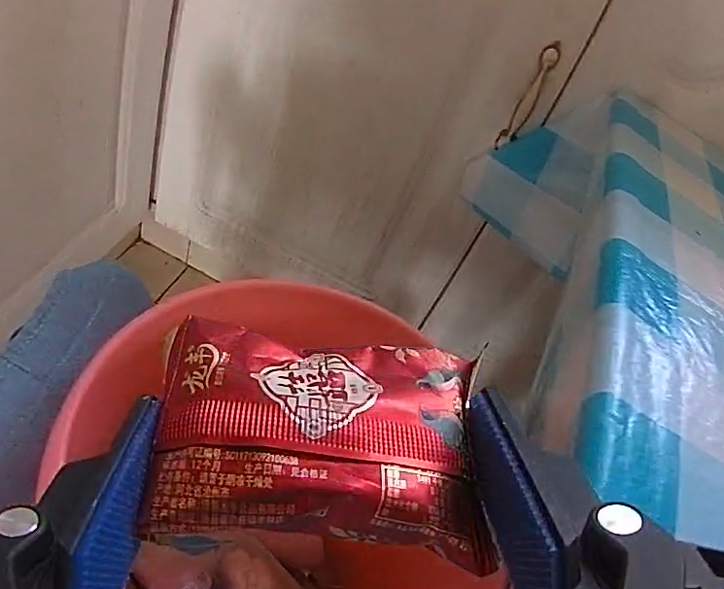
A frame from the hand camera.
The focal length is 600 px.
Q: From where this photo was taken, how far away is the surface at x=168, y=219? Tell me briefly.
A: The camera depth at the surface at x=168, y=219 is 0.839 m.
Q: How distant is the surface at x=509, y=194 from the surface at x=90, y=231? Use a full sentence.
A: As the crow flies, the surface at x=90, y=231 to the surface at x=509, y=194 is 0.517 m.
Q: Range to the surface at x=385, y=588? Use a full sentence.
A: In this image, the depth of the surface at x=385, y=588 is roughly 0.367 m.
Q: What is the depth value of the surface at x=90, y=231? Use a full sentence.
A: In camera coordinates, the surface at x=90, y=231 has a depth of 0.712 m.
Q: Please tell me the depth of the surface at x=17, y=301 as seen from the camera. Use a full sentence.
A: The z-distance from the camera to the surface at x=17, y=301 is 0.619 m.
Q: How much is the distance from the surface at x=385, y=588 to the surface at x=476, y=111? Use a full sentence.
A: Taking depth into account, the surface at x=385, y=588 and the surface at x=476, y=111 are 0.442 m apart.
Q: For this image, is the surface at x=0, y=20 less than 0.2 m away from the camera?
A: no
